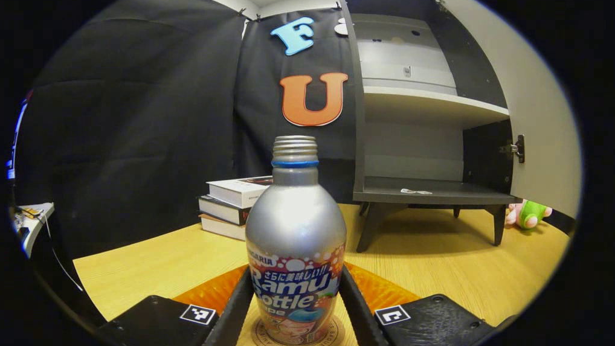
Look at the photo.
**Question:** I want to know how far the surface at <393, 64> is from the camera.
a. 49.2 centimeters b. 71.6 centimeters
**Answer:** a

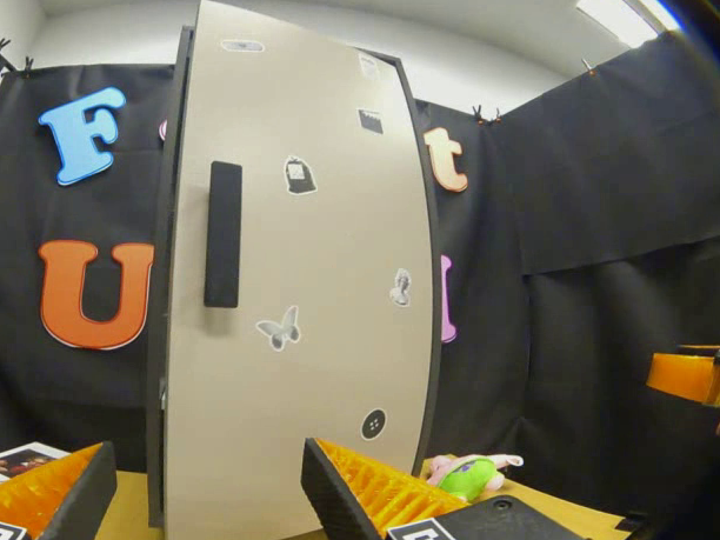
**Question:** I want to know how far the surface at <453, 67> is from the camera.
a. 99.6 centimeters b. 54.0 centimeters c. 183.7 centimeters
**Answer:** c

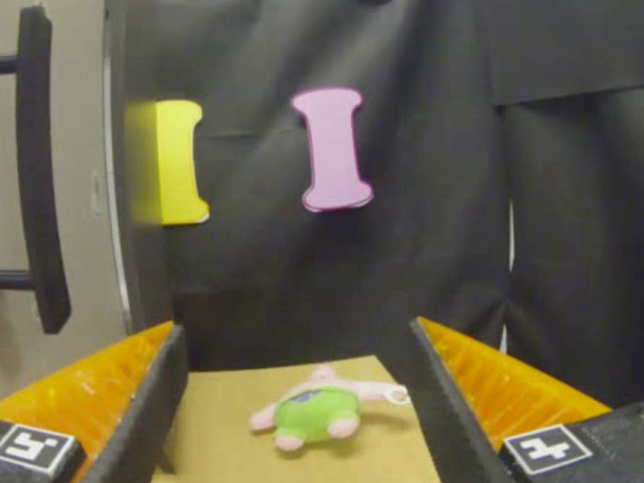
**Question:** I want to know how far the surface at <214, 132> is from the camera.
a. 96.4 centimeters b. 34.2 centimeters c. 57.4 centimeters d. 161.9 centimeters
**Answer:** a

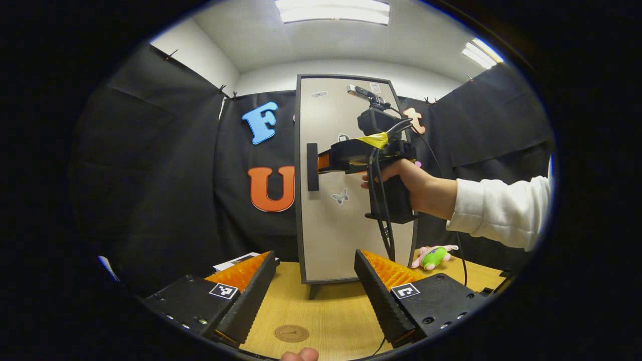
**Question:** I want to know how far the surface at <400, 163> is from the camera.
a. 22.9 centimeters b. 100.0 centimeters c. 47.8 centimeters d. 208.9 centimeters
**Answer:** a

